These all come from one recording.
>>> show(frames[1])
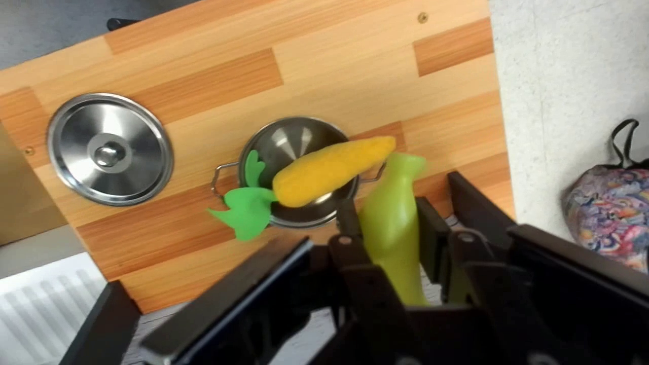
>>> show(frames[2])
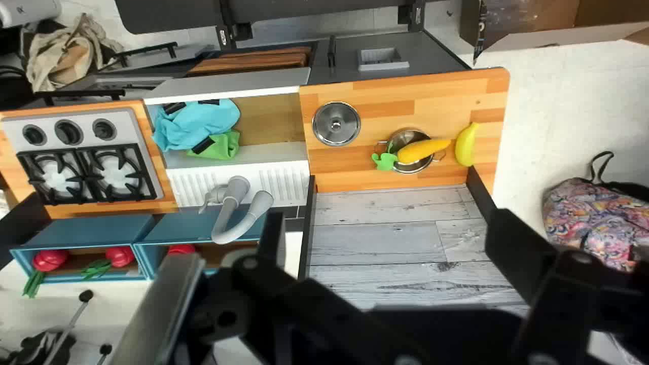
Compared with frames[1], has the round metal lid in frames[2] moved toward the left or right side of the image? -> Right.
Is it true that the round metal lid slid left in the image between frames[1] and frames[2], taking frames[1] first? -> No.
